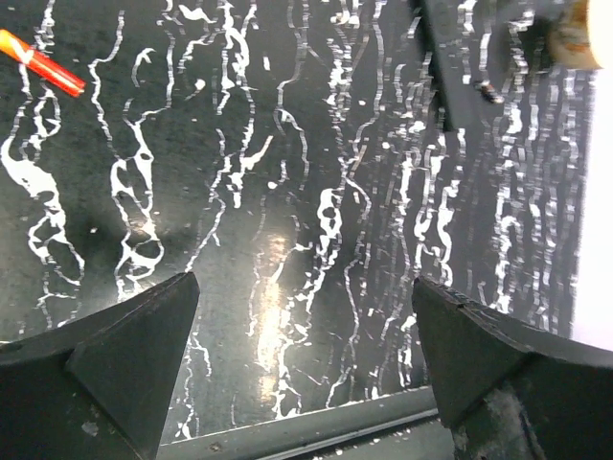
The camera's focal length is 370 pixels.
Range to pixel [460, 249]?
0.451 meters
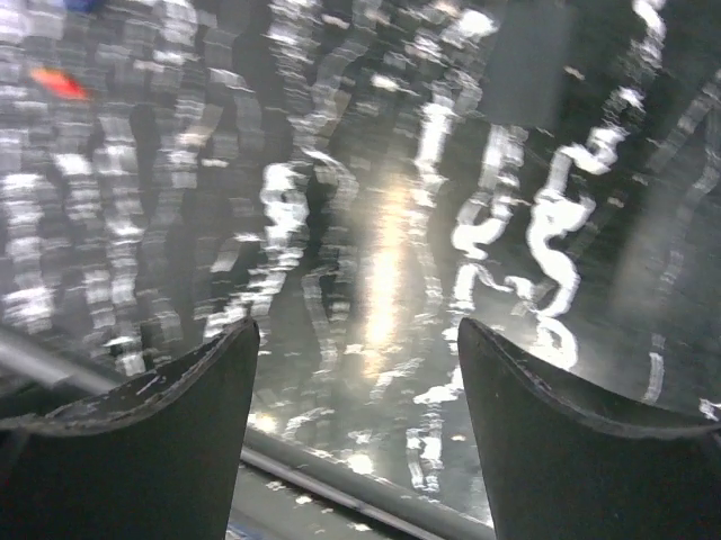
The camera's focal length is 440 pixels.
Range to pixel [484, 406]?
0.118 meters
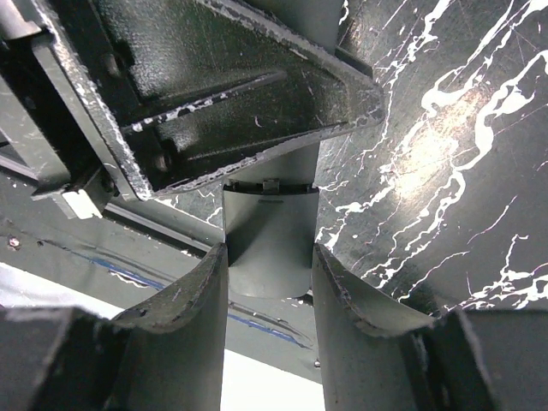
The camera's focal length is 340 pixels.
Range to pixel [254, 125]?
0.107 meters
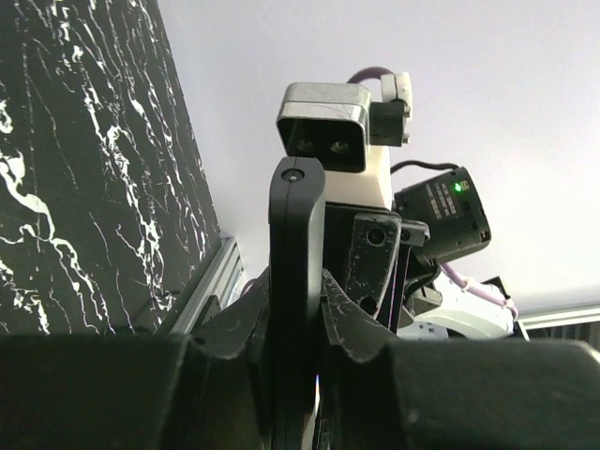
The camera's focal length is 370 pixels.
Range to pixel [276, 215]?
0.082 meters
